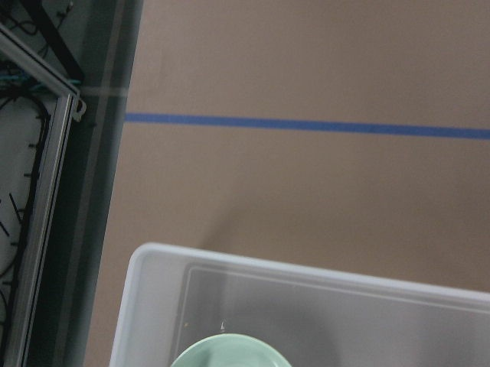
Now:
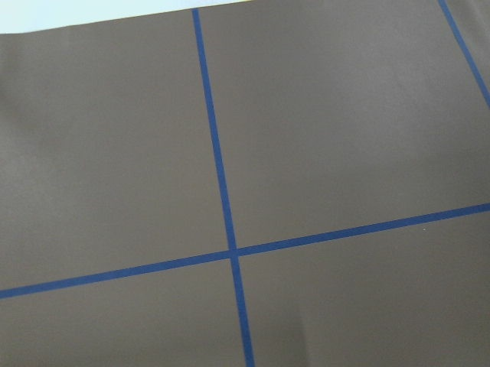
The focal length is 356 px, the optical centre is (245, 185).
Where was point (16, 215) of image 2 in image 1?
[253, 39]
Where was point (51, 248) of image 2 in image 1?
[291, 84]
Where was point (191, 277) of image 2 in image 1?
[464, 154]
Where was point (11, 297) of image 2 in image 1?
[240, 128]
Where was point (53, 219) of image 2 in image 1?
[297, 52]
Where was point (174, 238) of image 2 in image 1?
[448, 102]
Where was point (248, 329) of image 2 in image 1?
out of view
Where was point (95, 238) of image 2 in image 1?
[345, 82]
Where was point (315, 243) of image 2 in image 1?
out of view
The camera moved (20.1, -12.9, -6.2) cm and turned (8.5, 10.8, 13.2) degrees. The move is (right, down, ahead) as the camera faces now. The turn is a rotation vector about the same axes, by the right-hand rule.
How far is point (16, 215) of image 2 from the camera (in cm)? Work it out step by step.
Same point in image 1: (253, 39)
Lens distortion: small
Without the rotation = (253, 39) rotated by (-8.5, -10.8, -13.2) degrees = (160, 104)
Shift in x = 160 − 16 = 144 px
Pixels from centre = 160 − 245 = -85 px
Depth = (focal length × move right − pixels from centre × move ahead) / shift = (356 × 20.1 − (-85) × (-6.2)) / 144 = (7155.6 − 527) / 144 = 6628.6 / 144 = 46.0 cm
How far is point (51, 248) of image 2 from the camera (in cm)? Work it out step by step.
Same point in image 1: (291, 84)
Lens distortion: small
Without the rotation = (291, 84) rotated by (-8.5, -10.8, -13.2) degrees = (206, 139)
Shift in x = 206 − 51 = 155 px
Pixels from centre = 206 − 245 = -39 px
Depth = (focal length × move right − pixels from centre × move ahead) / shift = (356 × 20.1 − (-39) × (-6.2)) / 155 = (7155.6 − 241.8) / 155 = 6913.8 / 155 = 44.6 cm
